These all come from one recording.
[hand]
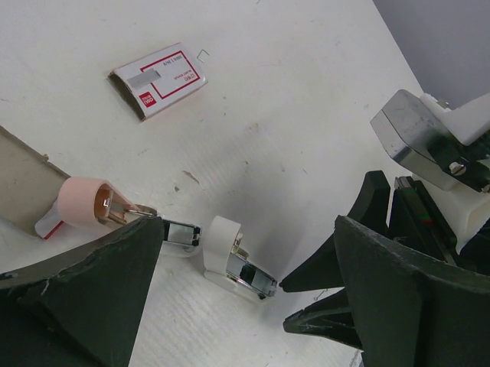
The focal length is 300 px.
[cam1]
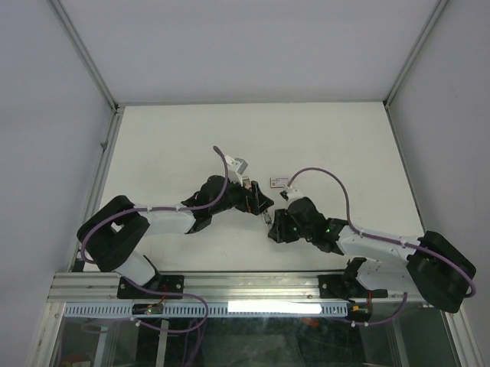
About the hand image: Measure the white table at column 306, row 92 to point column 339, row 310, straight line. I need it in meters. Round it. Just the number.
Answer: 0.24
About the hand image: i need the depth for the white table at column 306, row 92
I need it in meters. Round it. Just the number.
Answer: 0.35
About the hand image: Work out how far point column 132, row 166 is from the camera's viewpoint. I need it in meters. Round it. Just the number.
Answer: 0.21
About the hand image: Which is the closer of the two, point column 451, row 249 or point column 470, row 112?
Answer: point column 470, row 112
